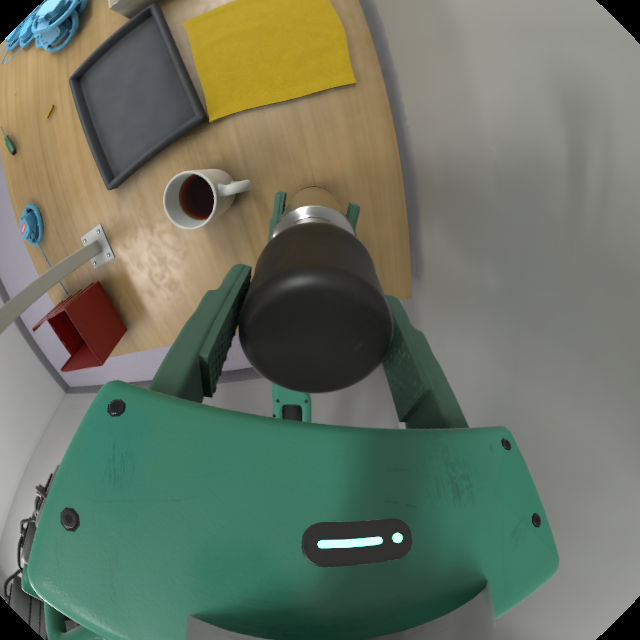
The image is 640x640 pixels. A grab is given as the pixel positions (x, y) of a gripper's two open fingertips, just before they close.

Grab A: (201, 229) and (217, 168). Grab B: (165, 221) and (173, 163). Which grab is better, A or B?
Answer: A

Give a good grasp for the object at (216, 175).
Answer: [[198, 164], [214, 224]]

